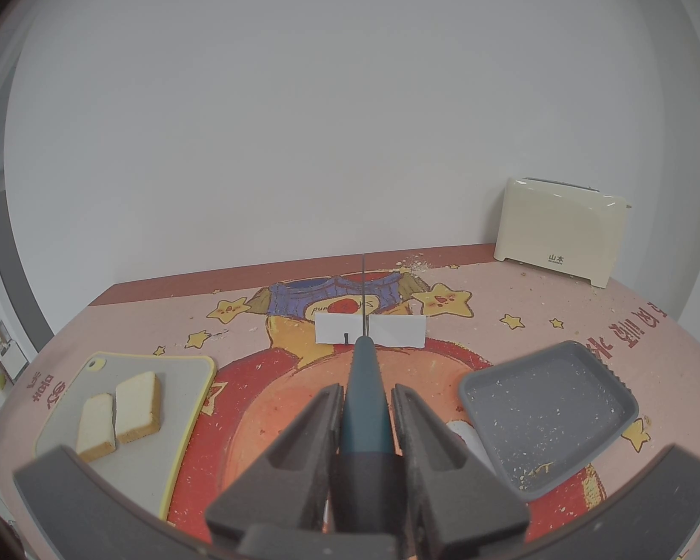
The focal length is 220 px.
### distance from camera to the grey rectangular tray at (548, 412) (mm)?
118mm.

### Which is farther out, the spot at (305, 288) or the spot at (270, 406)?
The spot at (305, 288).

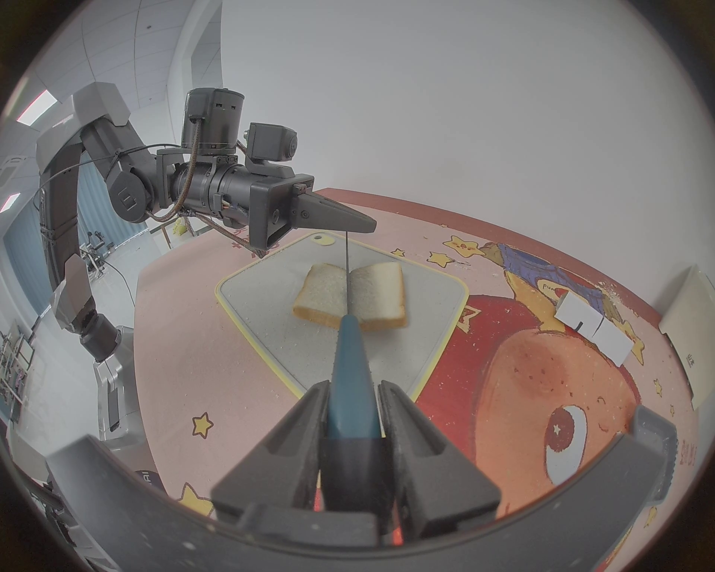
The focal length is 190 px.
### distance from camera to the spot at (219, 310) (mm)?
189mm.

### Which is farther out, the spot at (215, 246) or the spot at (281, 355)?
The spot at (215, 246).

